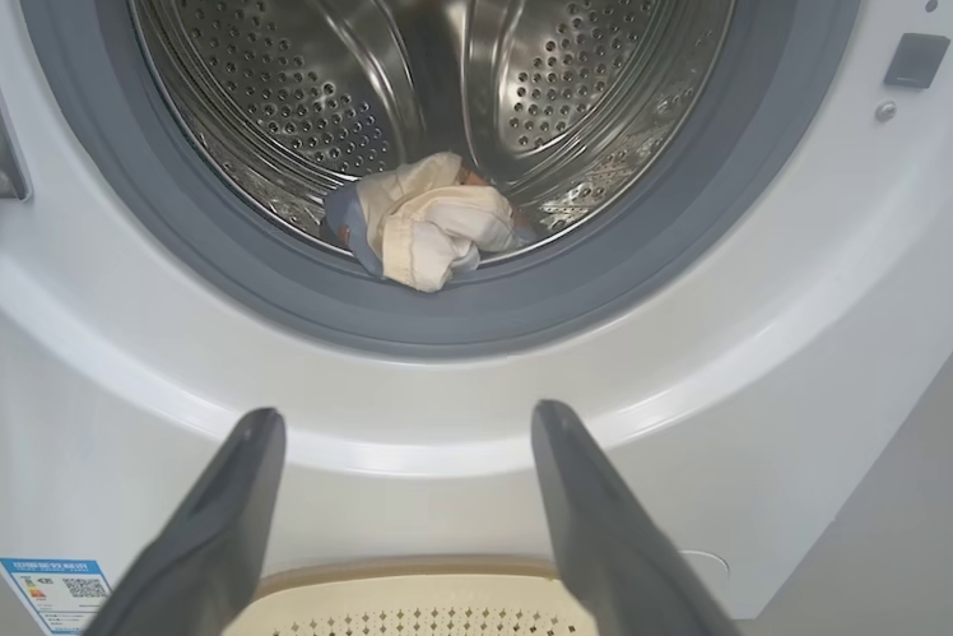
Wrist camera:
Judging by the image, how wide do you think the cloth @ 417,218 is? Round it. approx. 9 centimeters
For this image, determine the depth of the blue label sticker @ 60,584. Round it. approx. 42 centimeters
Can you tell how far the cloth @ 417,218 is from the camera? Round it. approx. 38 centimeters
